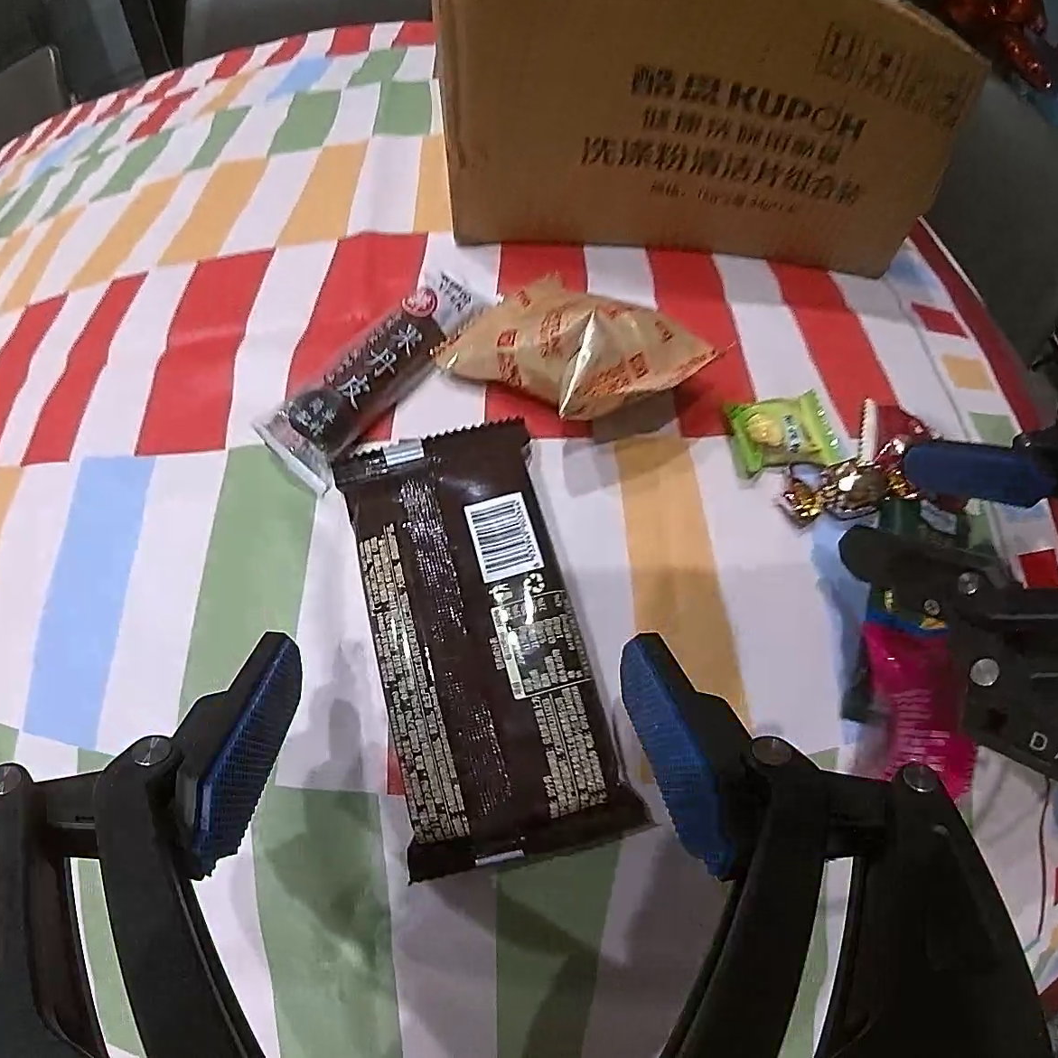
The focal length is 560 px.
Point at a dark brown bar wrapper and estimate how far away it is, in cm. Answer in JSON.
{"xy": [494, 709], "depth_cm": 12.9}
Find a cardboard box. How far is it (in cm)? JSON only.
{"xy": [645, 80], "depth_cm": 14.7}
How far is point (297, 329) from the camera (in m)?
0.21
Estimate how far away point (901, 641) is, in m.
0.12
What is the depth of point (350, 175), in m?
0.27
